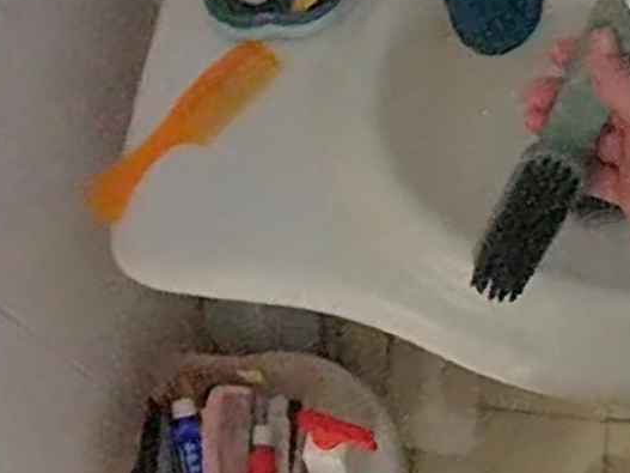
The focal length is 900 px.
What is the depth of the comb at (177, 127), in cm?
71.8
